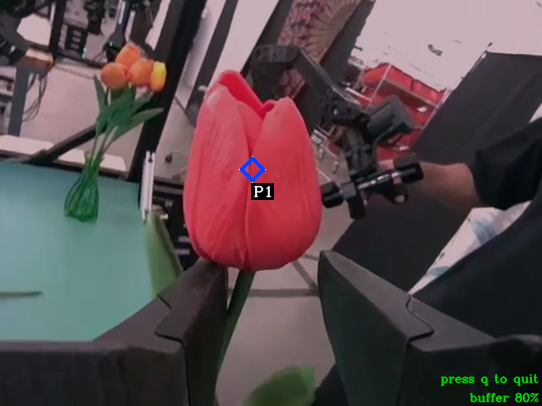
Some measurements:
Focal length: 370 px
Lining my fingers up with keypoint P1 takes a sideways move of 0.8 cm left.
